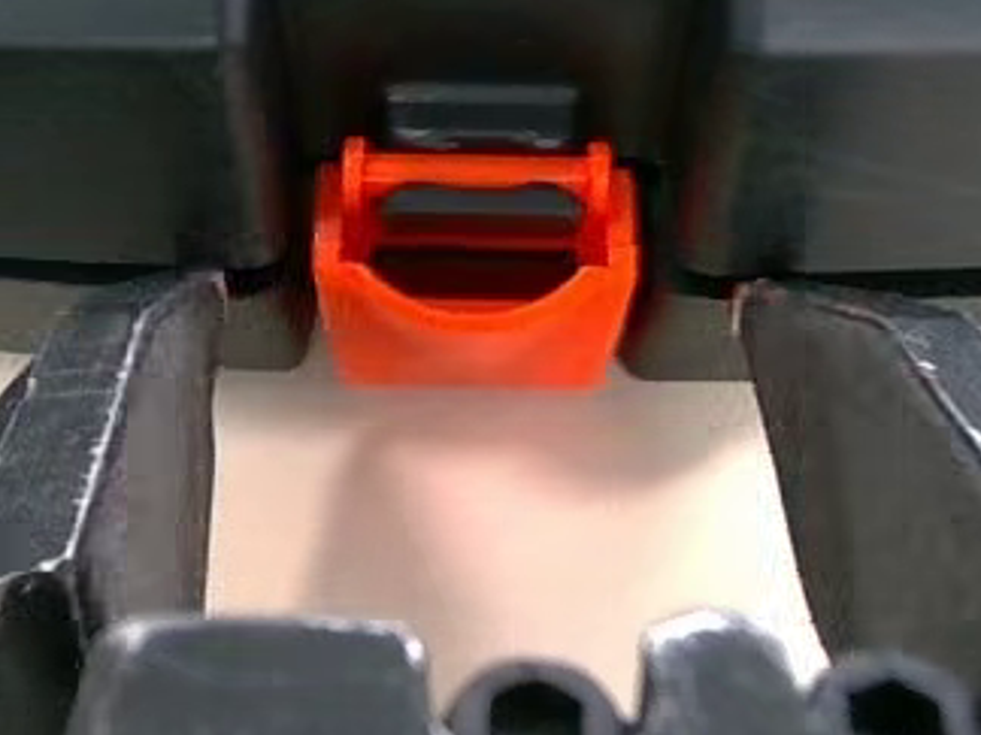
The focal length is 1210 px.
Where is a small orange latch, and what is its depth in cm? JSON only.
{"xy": [467, 267], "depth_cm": 10.4}
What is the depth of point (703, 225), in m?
0.09
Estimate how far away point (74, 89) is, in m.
0.09
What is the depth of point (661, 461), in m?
0.13
